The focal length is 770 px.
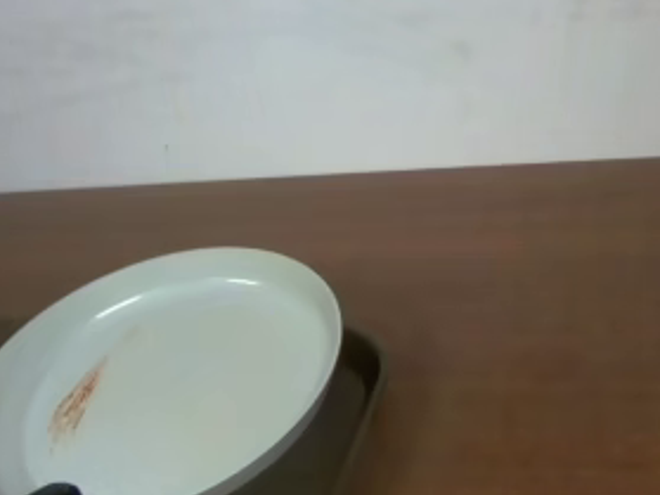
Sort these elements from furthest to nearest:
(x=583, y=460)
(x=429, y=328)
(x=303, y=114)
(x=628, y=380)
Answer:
(x=303, y=114) > (x=429, y=328) > (x=628, y=380) > (x=583, y=460)

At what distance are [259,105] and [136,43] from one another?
0.11 m

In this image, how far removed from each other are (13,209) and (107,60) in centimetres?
16.0

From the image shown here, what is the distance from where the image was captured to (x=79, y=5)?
0.65 metres

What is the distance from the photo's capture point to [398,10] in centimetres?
57.3

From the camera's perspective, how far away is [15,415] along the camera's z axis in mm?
413

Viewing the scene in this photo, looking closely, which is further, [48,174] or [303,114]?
[48,174]

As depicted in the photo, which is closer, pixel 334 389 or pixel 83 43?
pixel 334 389

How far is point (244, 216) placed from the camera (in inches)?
24.06

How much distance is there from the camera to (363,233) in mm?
548

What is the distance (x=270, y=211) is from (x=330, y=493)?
0.31 meters

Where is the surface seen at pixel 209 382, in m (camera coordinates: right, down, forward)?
(-0.061, 0.071, 0.419)

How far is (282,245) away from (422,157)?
149 millimetres

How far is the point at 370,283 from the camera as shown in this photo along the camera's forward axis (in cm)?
48.6

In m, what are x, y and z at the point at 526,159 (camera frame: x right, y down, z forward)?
(0.159, -0.071, 0.604)

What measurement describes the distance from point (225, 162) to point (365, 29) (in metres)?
0.17

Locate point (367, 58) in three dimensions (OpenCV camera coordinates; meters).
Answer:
(0.031, -0.147, 0.599)

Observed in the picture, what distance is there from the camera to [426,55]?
1.915 ft

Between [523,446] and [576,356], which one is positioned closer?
[523,446]

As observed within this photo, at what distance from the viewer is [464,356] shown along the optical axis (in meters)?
0.40

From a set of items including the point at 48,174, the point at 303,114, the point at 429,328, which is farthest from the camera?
the point at 48,174

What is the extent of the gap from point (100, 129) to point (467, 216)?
13.35 inches

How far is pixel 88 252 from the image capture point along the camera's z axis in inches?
23.81
